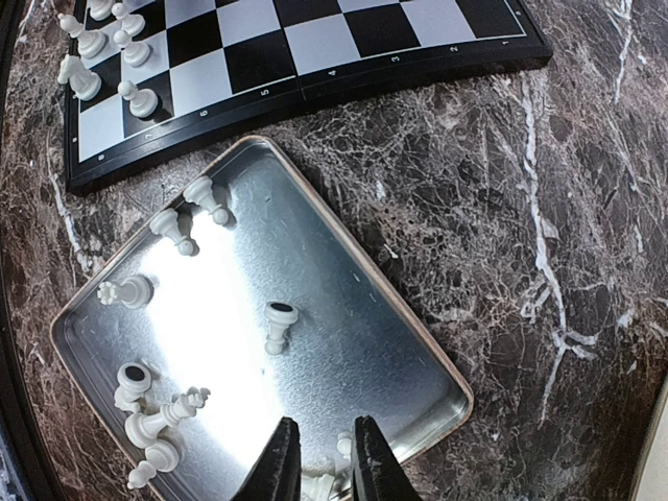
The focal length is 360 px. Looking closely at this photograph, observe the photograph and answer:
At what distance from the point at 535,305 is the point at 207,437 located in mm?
181

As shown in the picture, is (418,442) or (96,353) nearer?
(418,442)

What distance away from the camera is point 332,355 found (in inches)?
6.34

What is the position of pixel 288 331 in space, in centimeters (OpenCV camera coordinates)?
(-1.7, 3.7, 16.3)

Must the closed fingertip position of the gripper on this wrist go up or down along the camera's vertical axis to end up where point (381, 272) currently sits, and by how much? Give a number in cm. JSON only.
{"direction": "up", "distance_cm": 4.3}

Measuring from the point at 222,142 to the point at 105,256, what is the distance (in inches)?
3.61

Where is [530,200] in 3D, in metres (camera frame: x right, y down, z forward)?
(0.105, -0.025, 0.160)

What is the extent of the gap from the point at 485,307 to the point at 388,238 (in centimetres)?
5.8

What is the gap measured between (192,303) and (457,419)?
138mm

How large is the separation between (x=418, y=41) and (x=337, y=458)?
0.692 feet

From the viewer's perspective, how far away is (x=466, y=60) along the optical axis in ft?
0.497

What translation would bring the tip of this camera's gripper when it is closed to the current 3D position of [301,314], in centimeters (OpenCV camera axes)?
(-1.1, -2.3, 7.0)

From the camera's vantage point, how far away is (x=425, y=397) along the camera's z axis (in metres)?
0.156

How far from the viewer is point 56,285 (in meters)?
0.177

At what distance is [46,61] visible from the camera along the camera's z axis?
19.4cm

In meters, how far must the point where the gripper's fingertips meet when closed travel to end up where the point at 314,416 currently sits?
0.071

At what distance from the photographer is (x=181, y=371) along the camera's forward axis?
0.166 m

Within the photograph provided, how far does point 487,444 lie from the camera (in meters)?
0.152

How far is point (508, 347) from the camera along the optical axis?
0.156 meters

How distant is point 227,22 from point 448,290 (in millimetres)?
181

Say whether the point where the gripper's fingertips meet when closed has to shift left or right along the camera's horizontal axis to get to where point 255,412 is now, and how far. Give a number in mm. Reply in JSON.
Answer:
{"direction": "left", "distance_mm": 34}

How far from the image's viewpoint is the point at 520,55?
0.150 metres

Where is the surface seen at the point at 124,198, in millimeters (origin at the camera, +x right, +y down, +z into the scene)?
(-111, -29, 177)
